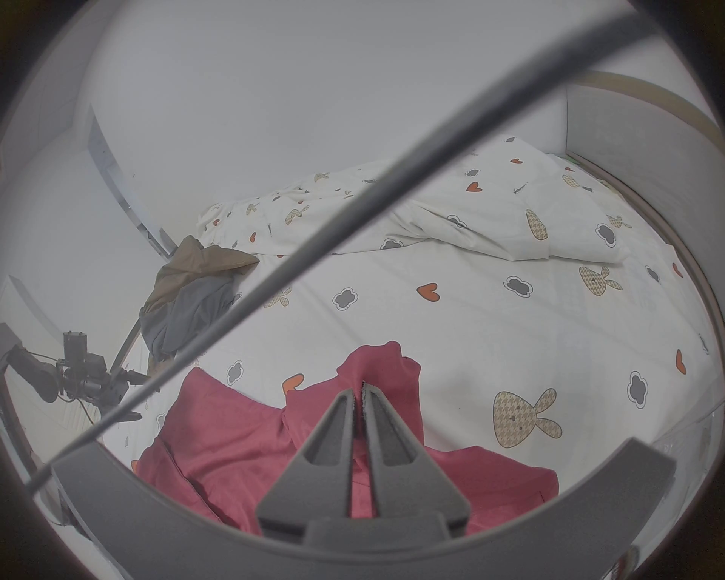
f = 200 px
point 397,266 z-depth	357 mm
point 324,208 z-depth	463 mm
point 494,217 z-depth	276 mm
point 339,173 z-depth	745 mm
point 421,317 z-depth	269 mm
